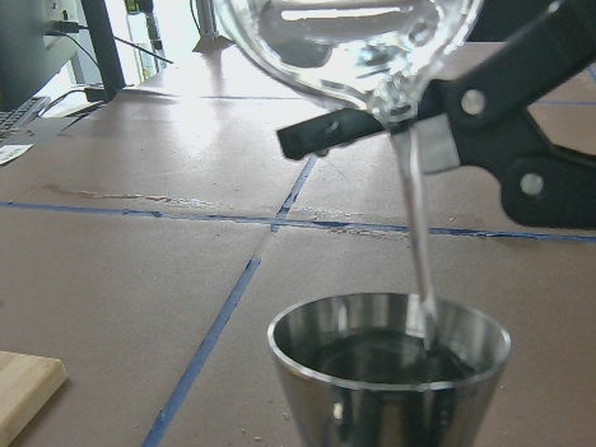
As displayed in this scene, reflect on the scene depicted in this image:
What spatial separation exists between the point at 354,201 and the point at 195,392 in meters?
0.30

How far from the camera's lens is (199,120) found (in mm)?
911

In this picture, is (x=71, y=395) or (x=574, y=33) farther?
(x=71, y=395)

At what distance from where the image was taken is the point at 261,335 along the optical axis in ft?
1.50

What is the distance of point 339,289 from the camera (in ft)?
1.64

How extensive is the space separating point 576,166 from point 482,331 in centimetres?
11.2

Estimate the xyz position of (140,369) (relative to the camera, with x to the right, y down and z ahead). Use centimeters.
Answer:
(-11.3, 10.6, 43.5)

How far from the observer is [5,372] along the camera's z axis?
0.42 metres

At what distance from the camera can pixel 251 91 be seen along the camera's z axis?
3.370ft

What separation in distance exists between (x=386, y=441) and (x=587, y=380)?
0.865ft

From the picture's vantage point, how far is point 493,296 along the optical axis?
1.559ft

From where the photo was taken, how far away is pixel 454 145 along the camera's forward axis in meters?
0.12

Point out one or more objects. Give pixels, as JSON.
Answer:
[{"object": "clear cup", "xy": [347, 7]}, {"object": "steel jigger", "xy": [387, 406]}]

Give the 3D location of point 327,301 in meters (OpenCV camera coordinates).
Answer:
(0.012, 0.031, 0.234)

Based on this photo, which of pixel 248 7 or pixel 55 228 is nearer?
pixel 248 7

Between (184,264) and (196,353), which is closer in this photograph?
(196,353)

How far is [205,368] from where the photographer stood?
1.412 ft

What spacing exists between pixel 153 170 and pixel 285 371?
601mm
